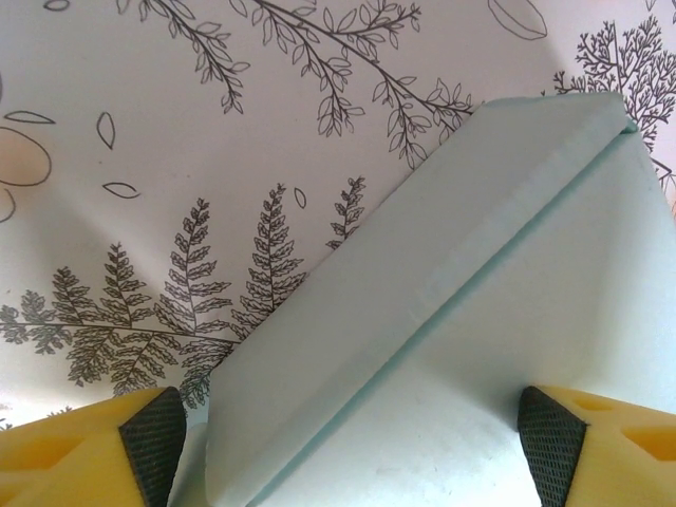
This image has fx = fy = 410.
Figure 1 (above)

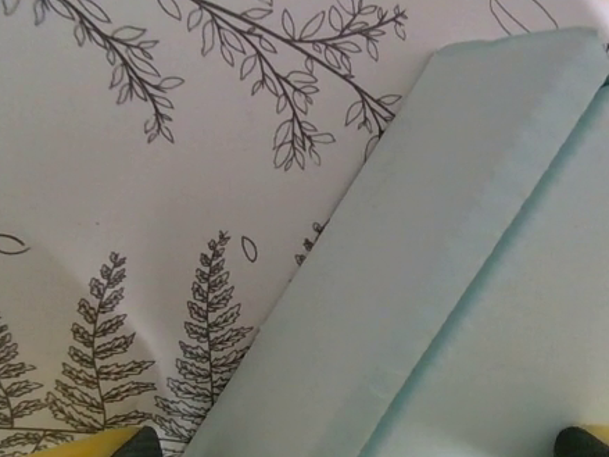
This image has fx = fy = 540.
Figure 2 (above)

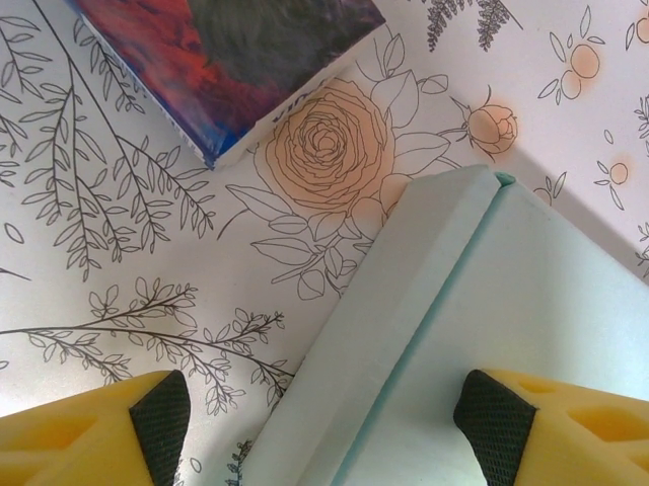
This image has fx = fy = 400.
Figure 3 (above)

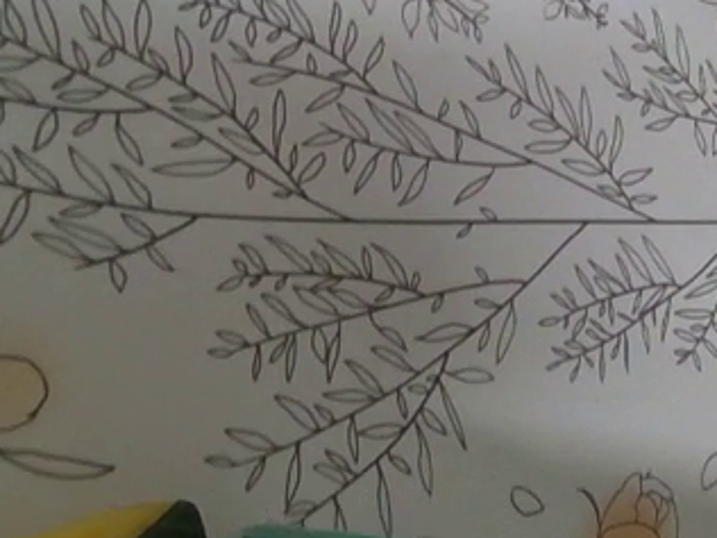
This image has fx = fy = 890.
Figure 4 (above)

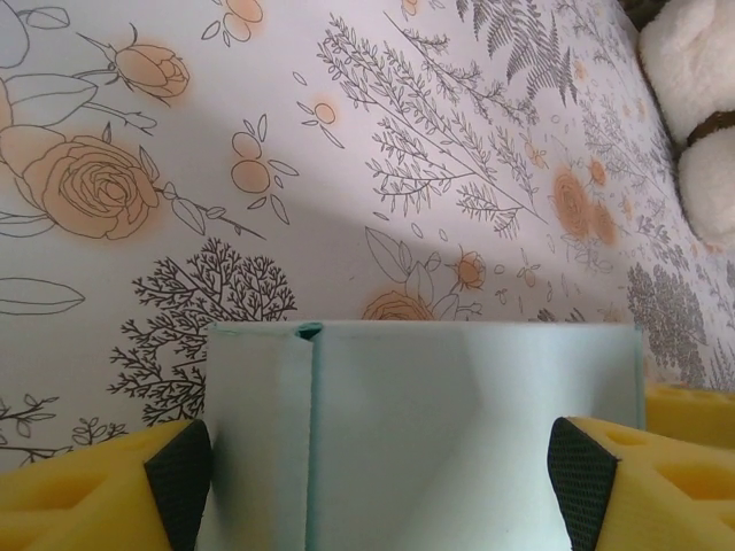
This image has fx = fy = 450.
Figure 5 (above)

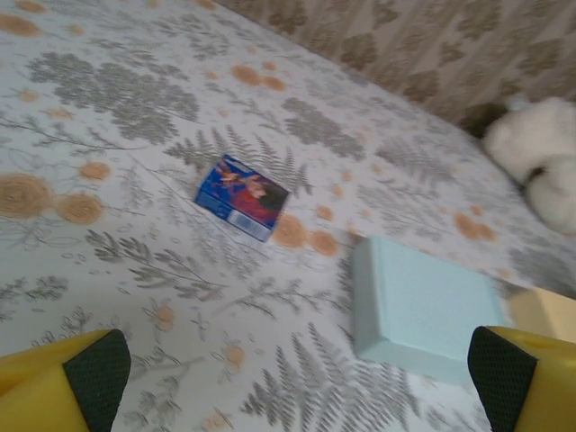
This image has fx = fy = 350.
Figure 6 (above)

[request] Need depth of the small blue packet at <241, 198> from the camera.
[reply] 30.5 cm
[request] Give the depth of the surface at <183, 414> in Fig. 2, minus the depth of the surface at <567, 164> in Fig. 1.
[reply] 3.4 cm
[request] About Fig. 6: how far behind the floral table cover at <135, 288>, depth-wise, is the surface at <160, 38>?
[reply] 17.6 cm
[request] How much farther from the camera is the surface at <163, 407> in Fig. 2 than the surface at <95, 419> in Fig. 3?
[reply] 3.5 cm
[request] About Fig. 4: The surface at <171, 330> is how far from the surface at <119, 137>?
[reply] 2.4 cm
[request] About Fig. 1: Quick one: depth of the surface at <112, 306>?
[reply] 9.5 cm
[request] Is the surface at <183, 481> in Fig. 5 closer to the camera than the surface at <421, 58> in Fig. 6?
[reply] yes
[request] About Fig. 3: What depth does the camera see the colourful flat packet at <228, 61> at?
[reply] 8.0 cm
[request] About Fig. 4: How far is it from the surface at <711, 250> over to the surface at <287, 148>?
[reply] 8.1 cm
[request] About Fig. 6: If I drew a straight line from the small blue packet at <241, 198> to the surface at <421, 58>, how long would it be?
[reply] 49.5 cm
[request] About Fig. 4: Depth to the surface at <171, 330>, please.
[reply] 11.0 cm
